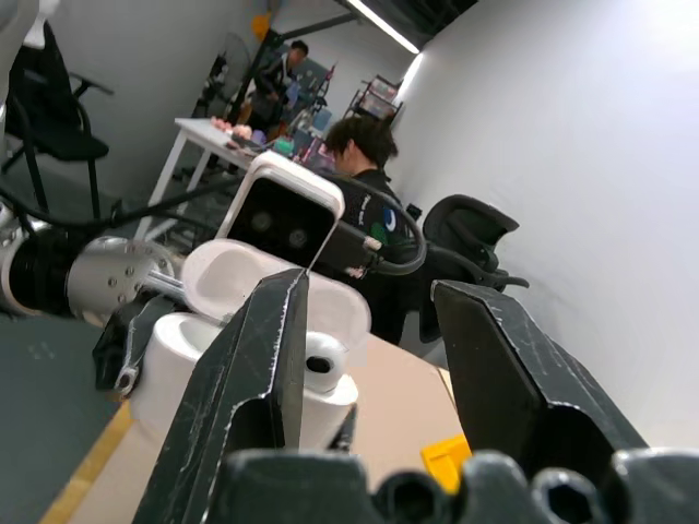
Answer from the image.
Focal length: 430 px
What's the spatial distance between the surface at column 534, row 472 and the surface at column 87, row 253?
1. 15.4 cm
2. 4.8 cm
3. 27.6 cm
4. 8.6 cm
3. 27.6 cm
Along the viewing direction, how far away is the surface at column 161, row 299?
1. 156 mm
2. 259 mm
1. 156 mm
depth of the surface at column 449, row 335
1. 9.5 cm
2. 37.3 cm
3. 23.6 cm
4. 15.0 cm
1. 9.5 cm
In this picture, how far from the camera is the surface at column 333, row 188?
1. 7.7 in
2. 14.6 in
1. 7.7 in
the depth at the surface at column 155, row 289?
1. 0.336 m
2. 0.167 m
2. 0.167 m
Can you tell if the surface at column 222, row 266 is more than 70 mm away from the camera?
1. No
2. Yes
2. Yes
